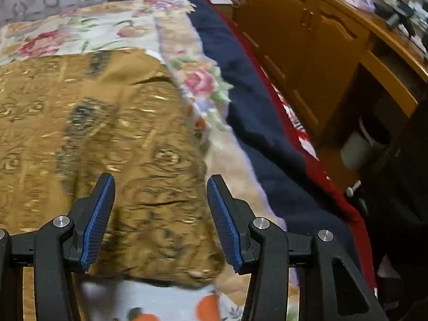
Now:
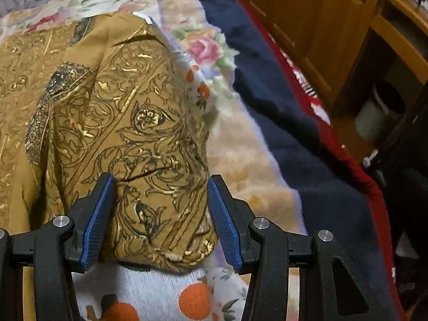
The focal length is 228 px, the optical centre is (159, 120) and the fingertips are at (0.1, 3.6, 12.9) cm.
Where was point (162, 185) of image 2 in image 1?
[183, 215]
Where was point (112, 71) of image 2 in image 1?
[131, 110]
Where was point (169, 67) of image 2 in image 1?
[182, 110]
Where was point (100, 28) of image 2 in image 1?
[118, 65]
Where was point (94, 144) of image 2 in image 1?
[120, 177]
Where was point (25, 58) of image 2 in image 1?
[39, 83]
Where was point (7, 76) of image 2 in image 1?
[21, 98]
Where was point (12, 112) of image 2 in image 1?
[31, 138]
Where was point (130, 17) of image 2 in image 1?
[146, 57]
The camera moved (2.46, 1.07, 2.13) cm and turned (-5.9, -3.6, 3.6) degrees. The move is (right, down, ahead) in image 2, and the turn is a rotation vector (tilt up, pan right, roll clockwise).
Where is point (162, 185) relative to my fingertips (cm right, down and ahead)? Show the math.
Same point in image 1: (183, 215)
Lens distortion: small
With the camera's turn undone = (183, 215) rotated by (5.9, 3.6, -3.6) degrees = (202, 187)
Shift in x = 202 − 162 = 40 px
Pixels from centre = 202 − 159 = 43 px
Depth = (focal length × move right − pixels from centre × move ahead) ÷ shift = (228 × 2.46 − 43 × 2.13) ÷ 40 = (560.88 − 91.59) ÷ 40 = 469.29 ÷ 40 = 11.7 cm
Right of the camera ≈ 0.2 cm
Down from the camera ≈ 3.5 cm
Offset = (right, down, depth) − fingertips = (0.2, 3.5, 11.7) − (0.1, 3.6, 12.9) = (0.1, -0.1, -1.2) cm
Between the fingers? yes
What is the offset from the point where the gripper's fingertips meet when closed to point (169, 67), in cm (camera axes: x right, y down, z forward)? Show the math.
Same point in image 1: (182, 110)
Lens distortion: small
With the camera's turn undone = (182, 110) rotated by (5.9, 3.6, -3.6) degrees = (195, 84)
Shift in x = 195 − 169 = 26 px
Pixels from centre = 195 − 159 = 36 px
Depth = (focal length × move right − pixels from centre × move ahead) ÷ shift = (228 × 2.46 − 36 × 2.13) ÷ 26 = (560.88 − 76.68) ÷ 26 = 484.2 ÷ 26 = 18.6 cm
Right of the camera = (x − centre x) × depth ÷ focal length = (169 − 159) × 18.6 ÷ 228 = 0.8 cm
Down from the camera = (y − centre y) × depth ÷ focal length = (67 − 120) × 18.6 ÷ 228 = -4.3 cm
Offset = (right, down, depth) − fingertips = (0.8, -4.3, 18.6) − (0.1, 3.6, 12.9) = (0.7, -7.9, 5.7) cm
Between the fingers? no
